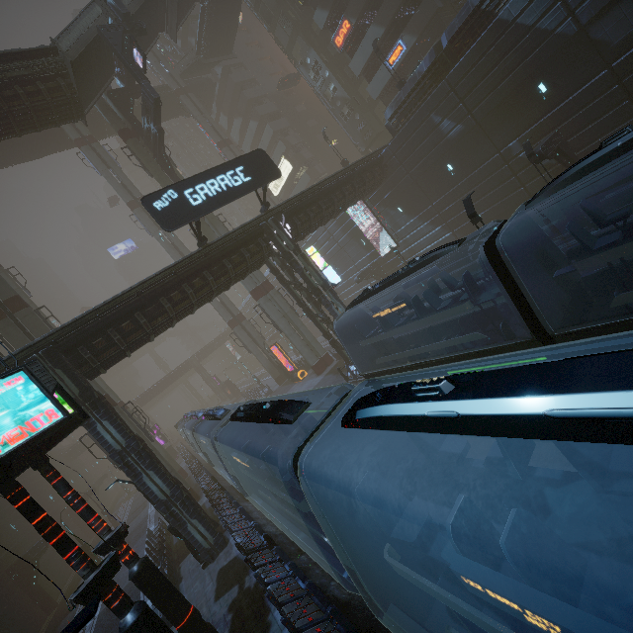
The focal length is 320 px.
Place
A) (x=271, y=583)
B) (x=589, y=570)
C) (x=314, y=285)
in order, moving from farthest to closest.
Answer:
1. (x=314, y=285)
2. (x=271, y=583)
3. (x=589, y=570)

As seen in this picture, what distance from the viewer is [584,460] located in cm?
299

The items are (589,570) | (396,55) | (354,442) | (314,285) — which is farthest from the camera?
(396,55)

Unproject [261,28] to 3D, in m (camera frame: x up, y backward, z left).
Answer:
(48.62, -53.38, 9.26)

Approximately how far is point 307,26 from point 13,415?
156ft

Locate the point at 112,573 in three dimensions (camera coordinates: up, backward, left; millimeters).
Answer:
(-5186, -6395, 4126)

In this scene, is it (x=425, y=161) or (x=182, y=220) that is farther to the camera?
(x=425, y=161)

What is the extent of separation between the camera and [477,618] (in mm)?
2809

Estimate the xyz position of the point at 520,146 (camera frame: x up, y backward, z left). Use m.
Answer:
(10.79, -20.14, -13.00)

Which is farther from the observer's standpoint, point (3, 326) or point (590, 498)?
point (3, 326)

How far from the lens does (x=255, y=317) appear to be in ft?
214

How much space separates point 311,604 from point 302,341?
22167 millimetres

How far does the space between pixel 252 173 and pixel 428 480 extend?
1728 cm

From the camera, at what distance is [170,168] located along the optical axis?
27.9m

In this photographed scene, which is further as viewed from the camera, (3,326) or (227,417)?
(3,326)

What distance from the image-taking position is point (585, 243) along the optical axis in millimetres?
6570

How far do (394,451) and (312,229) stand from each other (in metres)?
19.8

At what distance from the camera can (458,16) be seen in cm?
1919

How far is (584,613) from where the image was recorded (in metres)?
1.69

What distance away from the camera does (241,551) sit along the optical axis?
36.3 feet

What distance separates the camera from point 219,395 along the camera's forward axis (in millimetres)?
68312

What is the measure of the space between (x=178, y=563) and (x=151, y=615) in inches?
510

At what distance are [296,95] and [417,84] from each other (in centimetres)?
3788
